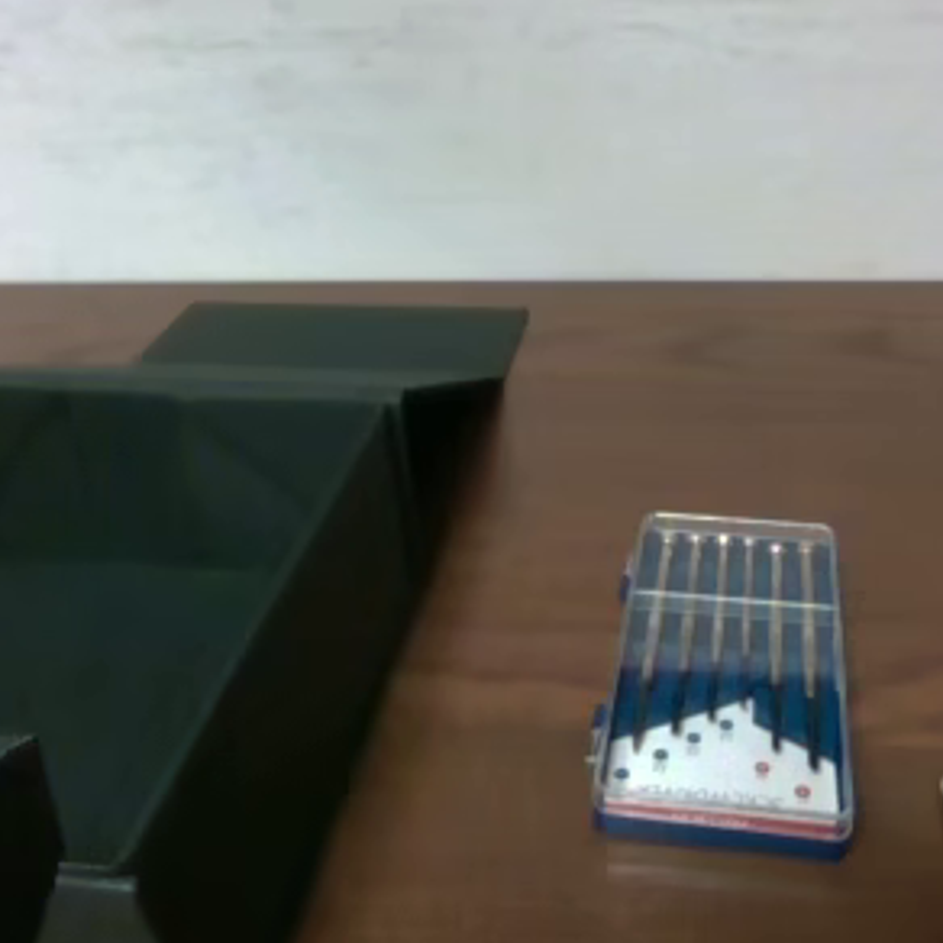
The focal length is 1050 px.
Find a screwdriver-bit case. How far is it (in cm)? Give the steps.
Position in the image: (725, 718)
Opposite edges: (617, 675), (845, 693)
Span in the image = sqrt((845 - 617)**2 + (693 - 675)**2) = 229 px
True span ~ 7.0 cm
Depth = focal length * true span / span in the image = 1050 * 7.0 / 229 = 32.1 cm
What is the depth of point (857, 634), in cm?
35.2
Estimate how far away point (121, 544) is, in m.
0.395
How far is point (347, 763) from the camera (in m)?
0.306
